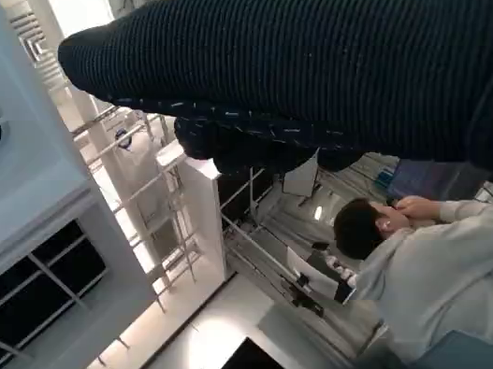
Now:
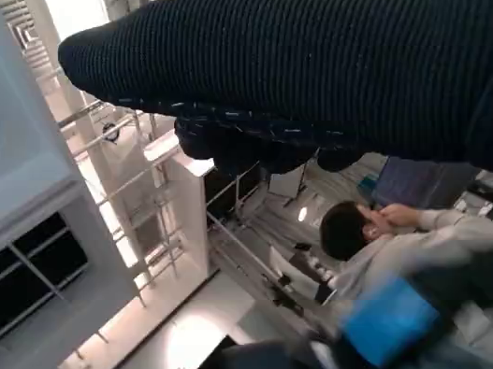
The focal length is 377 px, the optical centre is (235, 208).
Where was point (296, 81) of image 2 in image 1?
on the gripper
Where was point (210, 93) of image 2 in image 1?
on the gripper
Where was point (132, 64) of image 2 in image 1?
on the gripper
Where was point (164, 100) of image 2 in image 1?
on the gripper
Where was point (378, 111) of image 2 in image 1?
on the gripper
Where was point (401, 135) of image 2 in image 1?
on the gripper
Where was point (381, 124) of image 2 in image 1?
on the gripper
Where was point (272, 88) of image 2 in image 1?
on the gripper
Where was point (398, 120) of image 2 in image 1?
on the gripper
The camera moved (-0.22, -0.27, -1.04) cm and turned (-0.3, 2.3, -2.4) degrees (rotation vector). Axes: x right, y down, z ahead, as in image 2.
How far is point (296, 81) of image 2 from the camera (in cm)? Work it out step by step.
In image 1: it moves with the camera, so can't triangulate
Estimated depth: about 6.6 cm
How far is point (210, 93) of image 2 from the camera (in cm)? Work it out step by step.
In image 1: it moves with the camera, so can't triangulate
Estimated depth: about 7.4 cm
